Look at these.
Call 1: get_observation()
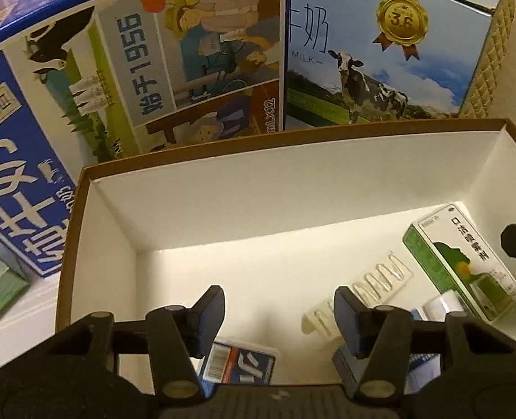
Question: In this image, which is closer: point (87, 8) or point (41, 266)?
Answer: Point (87, 8).

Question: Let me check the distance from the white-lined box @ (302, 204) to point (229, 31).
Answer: 5.8 in.

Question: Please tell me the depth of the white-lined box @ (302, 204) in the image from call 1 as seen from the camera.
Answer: 10.8 in.

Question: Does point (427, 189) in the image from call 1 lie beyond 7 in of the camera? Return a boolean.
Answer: True

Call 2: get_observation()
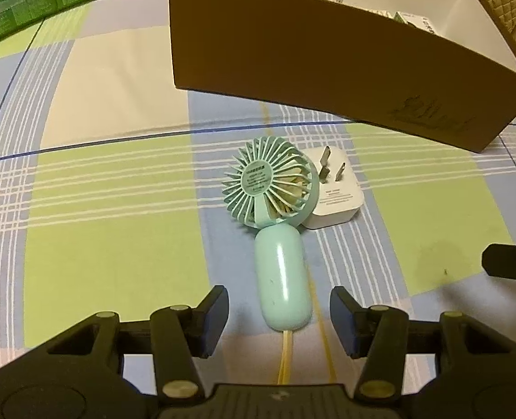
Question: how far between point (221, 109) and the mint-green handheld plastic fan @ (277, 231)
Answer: 5.7 in.

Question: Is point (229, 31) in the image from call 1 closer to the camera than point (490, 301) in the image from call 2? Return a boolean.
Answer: True

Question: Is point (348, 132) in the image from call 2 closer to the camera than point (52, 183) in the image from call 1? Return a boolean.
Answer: False

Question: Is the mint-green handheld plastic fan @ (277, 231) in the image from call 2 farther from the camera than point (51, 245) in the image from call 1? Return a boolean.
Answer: False

